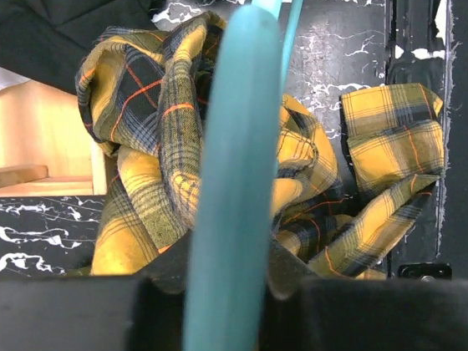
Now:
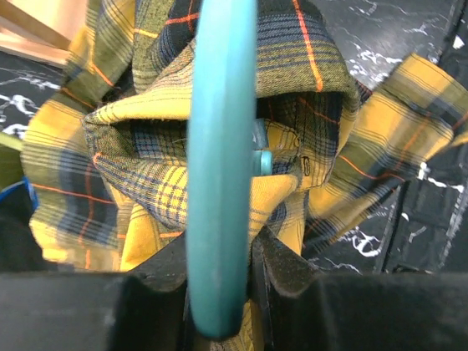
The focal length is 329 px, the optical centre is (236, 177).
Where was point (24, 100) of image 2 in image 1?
[6, 229]
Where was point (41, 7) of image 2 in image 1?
out of view
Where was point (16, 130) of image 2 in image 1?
[9, 260]
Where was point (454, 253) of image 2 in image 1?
[446, 241]
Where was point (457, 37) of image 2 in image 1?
[396, 46]
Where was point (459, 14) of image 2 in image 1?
[392, 25]
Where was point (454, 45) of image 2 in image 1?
[395, 55]
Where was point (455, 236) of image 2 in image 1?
[442, 226]
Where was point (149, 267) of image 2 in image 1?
on the gripper
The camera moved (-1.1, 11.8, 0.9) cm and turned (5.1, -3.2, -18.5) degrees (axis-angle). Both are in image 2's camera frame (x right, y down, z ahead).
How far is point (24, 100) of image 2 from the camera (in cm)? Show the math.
Same point in image 1: (6, 229)
Lens distortion: small
Corrected for the turn = (6, 229) rotated by (-5.1, 3.2, 18.5) degrees = (21, 185)
Disparity in y = 185 − 100 = 85 px
Pixels from centre = 185 − 177 = 8 px
Depth = (focal length × move down − pixels from centre × move ahead) / disparity = (329 × 11.8 − 8 × 0.9) / 85 = (3882.2 − 7.2) / 85 = 3875 / 85 = 45.6 cm
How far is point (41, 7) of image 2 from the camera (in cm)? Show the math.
Same point in image 1: out of view, so can't triangulate
Depth by eye ≈ 43.7 cm
